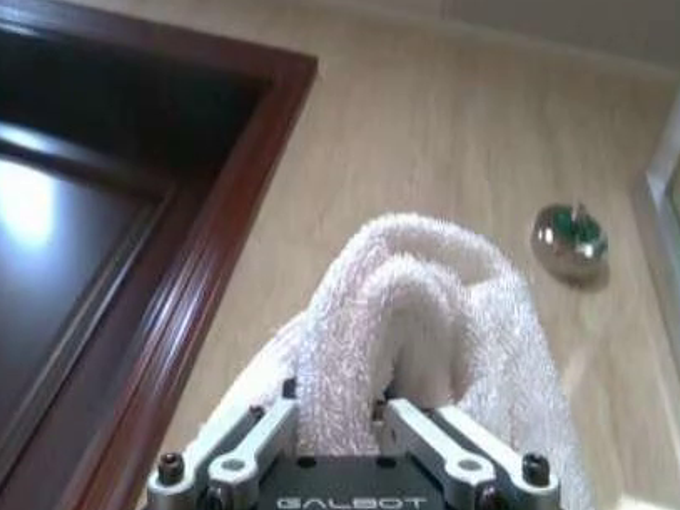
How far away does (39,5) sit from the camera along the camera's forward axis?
3.183ft

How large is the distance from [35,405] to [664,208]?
0.814 meters

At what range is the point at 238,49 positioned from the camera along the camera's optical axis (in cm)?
93.6

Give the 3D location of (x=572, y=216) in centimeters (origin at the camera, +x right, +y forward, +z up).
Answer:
(29.6, 71.7, 3.8)

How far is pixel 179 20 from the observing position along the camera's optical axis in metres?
1.035

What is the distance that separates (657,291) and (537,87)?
404 millimetres

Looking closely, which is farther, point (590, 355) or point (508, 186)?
point (508, 186)

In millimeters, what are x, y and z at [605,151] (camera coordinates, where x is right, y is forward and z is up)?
(421, 888, 125)

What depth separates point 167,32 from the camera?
0.952 m

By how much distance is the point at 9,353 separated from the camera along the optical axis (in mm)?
666

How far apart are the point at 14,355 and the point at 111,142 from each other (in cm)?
37.2

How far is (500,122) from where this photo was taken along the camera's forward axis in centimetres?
90.8

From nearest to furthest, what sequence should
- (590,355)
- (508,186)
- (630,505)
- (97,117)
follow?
(630,505) < (590,355) < (508,186) < (97,117)

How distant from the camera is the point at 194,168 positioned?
36.59 inches

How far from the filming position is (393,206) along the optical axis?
74.5cm

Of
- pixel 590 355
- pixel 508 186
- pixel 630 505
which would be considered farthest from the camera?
pixel 508 186

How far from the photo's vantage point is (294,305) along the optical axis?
2.014 ft

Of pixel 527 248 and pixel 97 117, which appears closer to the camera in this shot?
pixel 527 248

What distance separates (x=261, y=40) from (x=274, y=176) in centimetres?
33.9

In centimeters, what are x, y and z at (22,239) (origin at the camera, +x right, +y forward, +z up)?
(-48.1, 79.4, 1.7)

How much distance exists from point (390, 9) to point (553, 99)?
34.2 centimetres

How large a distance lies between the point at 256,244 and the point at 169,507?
21.70 inches

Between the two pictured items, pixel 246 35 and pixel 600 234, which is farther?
pixel 246 35
